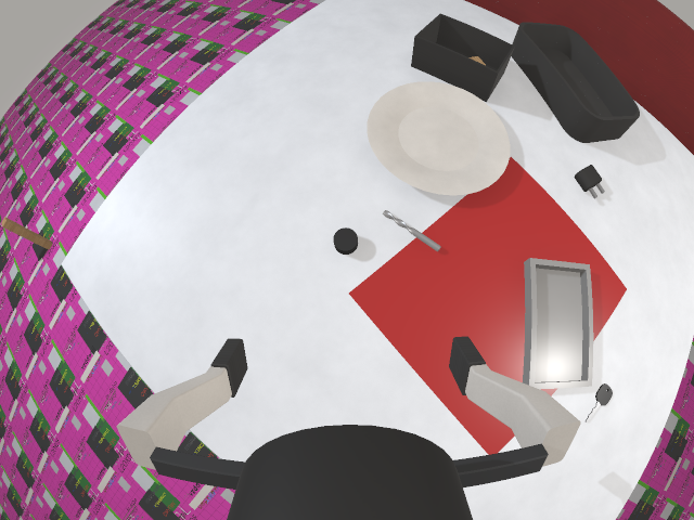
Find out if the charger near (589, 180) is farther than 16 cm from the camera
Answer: Yes
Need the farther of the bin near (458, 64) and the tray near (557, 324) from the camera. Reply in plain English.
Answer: The bin sits farther back.
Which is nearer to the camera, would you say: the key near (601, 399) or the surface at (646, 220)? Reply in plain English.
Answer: The key near (601, 399).
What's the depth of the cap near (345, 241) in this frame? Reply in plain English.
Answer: About 38.1 cm.
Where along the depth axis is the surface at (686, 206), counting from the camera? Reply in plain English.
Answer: Depth: 38.7 cm.
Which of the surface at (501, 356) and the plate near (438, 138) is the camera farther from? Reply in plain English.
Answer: I think the plate near (438, 138).
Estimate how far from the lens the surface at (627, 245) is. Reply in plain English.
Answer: 37.4 cm or so.
